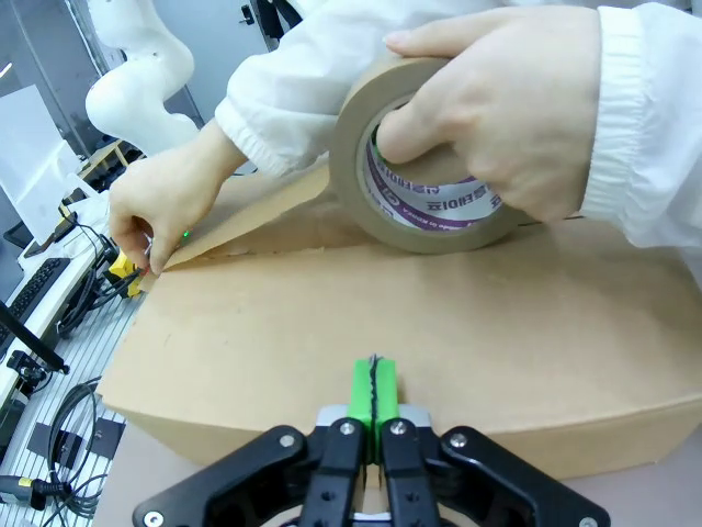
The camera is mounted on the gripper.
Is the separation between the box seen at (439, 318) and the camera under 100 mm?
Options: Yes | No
No
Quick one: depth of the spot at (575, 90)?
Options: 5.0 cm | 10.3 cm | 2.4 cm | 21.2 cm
10.3 cm
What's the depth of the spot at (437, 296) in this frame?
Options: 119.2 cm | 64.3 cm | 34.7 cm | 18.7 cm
18.7 cm
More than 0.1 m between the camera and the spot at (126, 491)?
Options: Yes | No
Yes
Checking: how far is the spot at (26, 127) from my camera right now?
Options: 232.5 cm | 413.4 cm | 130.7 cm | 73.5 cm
73.5 cm
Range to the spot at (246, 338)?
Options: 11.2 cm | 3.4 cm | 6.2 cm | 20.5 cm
20.5 cm
